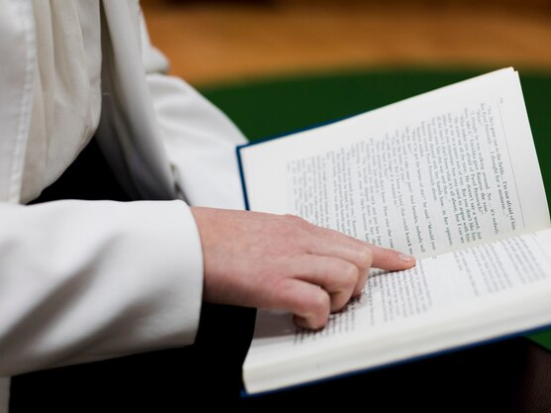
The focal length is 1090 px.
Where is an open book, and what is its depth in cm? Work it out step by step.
Location: (428, 214)
Endpoints: (259, 312), (541, 181)
Span in pixels = sqrt((541 - 259)^2 + (312 - 181)^2) = 311 px
True span: about 20.0 cm
Distance = focal length * true span / span in pixels = 1090 * 20.0 / 311 = 70.1 cm
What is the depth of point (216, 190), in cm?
83.8
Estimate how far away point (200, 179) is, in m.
0.843
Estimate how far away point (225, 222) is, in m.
0.665
